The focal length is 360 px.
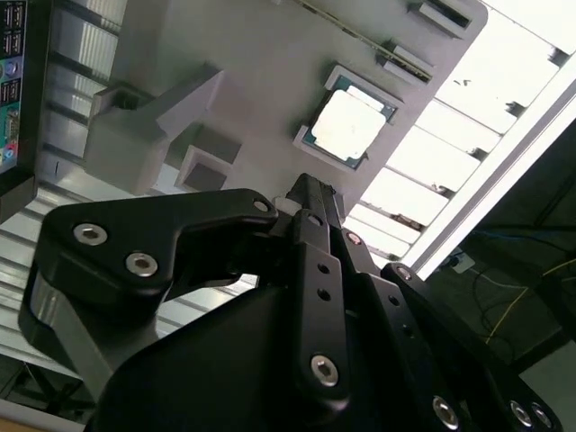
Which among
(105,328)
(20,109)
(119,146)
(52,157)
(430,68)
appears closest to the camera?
(105,328)

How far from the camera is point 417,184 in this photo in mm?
300

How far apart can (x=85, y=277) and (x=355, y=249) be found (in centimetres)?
8.0

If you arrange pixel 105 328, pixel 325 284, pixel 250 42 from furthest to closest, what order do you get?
pixel 250 42 → pixel 325 284 → pixel 105 328

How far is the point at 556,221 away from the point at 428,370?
1.42 metres

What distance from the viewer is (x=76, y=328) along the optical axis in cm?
6.7

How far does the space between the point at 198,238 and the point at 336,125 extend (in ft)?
0.62

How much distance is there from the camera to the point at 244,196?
0.11 meters

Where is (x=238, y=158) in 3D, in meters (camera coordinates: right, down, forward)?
(-0.039, -0.045, 0.291)

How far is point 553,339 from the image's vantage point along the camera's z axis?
4.972 feet

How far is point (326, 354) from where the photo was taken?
2.62 inches

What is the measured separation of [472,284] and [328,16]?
1418 millimetres

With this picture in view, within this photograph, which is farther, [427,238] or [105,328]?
[427,238]

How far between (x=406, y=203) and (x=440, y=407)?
0.855 ft

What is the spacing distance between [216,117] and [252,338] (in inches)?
9.10

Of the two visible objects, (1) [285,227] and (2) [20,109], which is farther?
(2) [20,109]

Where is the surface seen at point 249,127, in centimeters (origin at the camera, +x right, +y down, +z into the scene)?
(-2.9, -6.8, 27.7)

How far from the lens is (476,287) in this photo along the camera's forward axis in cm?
139.6

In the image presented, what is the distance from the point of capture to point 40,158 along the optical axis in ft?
0.99

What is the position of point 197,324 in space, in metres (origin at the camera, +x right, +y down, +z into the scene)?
(-0.018, 0.022, 0.070)

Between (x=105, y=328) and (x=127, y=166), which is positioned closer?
(x=105, y=328)

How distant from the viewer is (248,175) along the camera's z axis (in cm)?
29.9

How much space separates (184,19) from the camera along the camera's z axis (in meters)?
0.24
